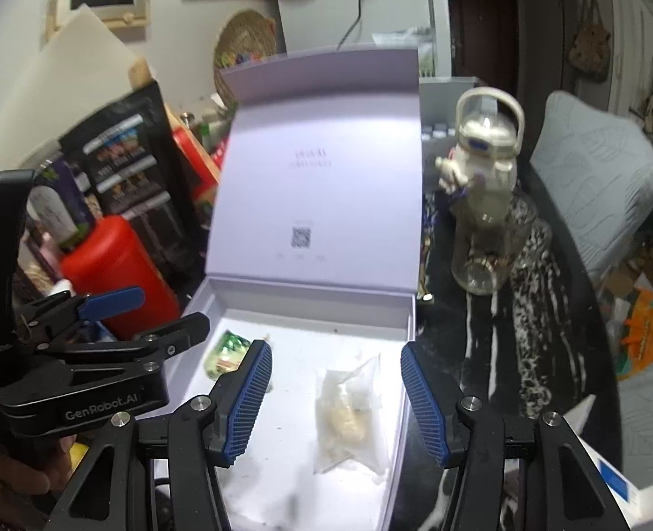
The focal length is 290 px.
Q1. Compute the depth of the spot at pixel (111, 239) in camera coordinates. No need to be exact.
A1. Roughly 23 cm from the viewpoint.

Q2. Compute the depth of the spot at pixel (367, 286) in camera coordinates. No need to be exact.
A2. Roughly 26 cm from the viewpoint.

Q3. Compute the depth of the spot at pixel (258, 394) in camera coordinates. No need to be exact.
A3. Roughly 9 cm from the viewpoint.

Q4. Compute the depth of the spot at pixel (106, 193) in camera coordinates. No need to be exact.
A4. Roughly 27 cm from the viewpoint.

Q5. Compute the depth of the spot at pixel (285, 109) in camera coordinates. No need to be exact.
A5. Roughly 30 cm from the viewpoint.

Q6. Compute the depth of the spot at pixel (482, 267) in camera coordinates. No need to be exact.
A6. Roughly 27 cm from the viewpoint.

